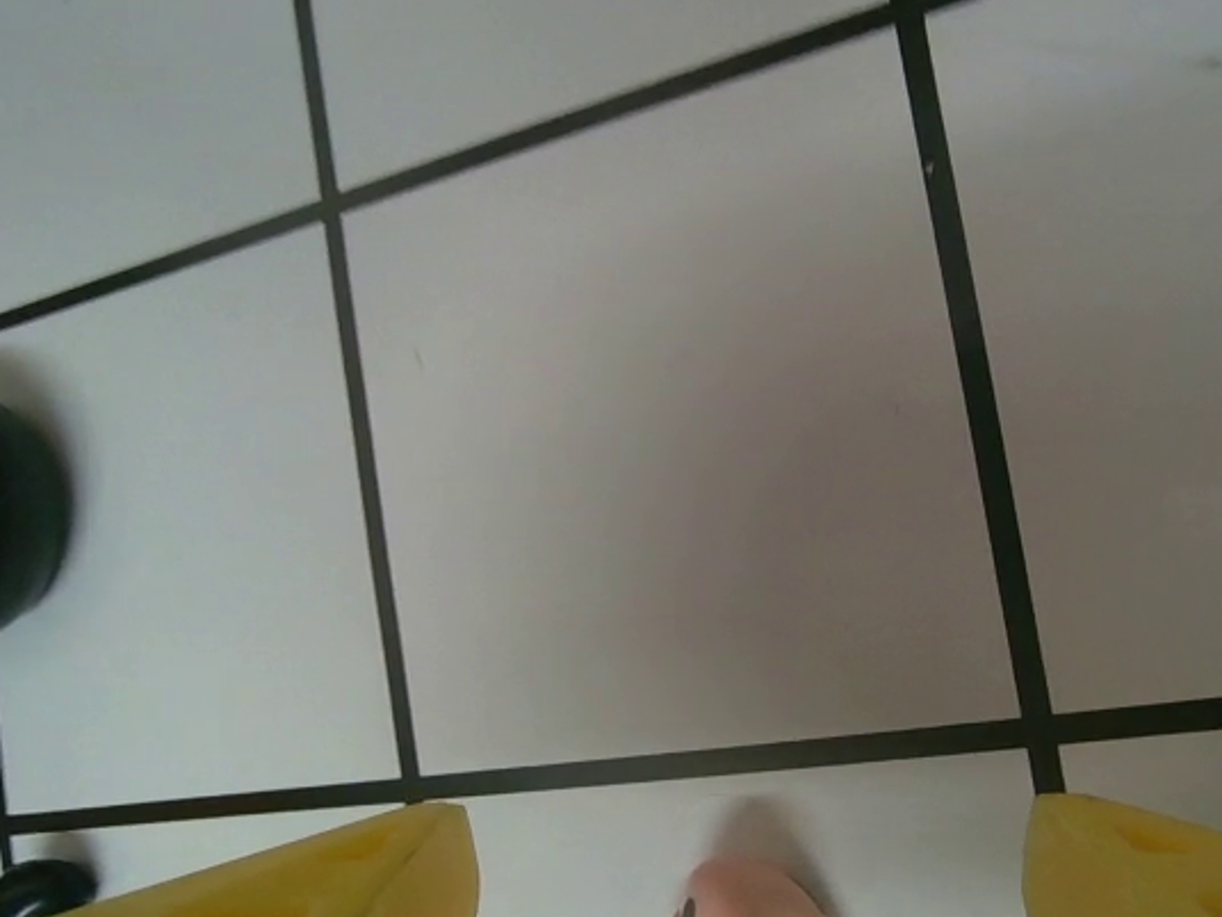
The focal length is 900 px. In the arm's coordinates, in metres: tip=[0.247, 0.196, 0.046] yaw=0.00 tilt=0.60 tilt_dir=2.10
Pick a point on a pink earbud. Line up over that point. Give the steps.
Pink earbud: at (746, 909)
Going straight down, the gripper lands at: (830, 767)
Error right in the picture ≈ -0.010 m
Error up in the picture ≈ -0.018 m
Picture right, in the arm's axes = (cos(yaw), sin(yaw)) = (cos(0.00), sin(0.00)) = (1.000, 0.000)
Picture up, in the arm's axes = (-sin(yaw), cos(yaw)) = (0.000, 1.000)
Move = error right × picture right + error up × picture up = -0.010 × (1.000, 0.000) + (-0.018) × (0.000, 1.000) = (-0.010, -0.018) m
Goal = tip + move = (0.247, 0.196) + (-0.010, -0.018) = (0.237, 0.178) m
Length of the move = √((-0.010)² + (-0.018)²) = 0.021 m
Lined up before the move (within 0.02 m)? 0.021 ≥ 0.02, so no
